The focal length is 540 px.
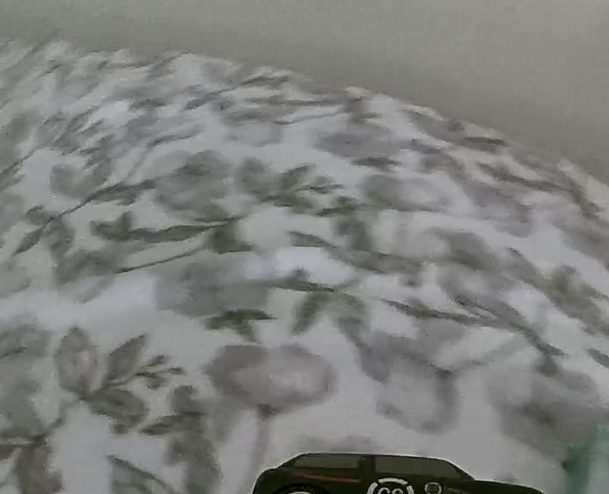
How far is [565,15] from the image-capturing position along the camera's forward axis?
429 mm

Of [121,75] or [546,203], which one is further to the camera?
[121,75]

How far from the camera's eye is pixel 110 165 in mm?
408

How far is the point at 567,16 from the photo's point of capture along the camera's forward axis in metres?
0.428

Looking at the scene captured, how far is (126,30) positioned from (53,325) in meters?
0.432

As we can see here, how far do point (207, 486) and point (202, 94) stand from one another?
14.42 inches

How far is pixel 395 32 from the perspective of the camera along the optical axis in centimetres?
50.2

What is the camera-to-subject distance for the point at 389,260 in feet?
1.099

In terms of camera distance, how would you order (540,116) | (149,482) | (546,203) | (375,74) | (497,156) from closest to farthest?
(149,482)
(546,203)
(497,156)
(540,116)
(375,74)

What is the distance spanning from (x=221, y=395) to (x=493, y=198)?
10.38 inches

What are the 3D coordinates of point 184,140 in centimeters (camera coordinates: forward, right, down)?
(43.4, -10.0, -9.1)

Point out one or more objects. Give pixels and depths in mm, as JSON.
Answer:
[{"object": "floral bedspread", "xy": [58, 313], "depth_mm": 299}]

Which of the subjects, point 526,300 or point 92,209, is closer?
point 526,300

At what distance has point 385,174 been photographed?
0.415m

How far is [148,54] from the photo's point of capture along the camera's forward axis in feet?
1.828

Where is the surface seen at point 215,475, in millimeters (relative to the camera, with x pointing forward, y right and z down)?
(238, -46, 106)

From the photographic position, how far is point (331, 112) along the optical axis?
47.5 centimetres

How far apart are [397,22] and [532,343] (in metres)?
0.352
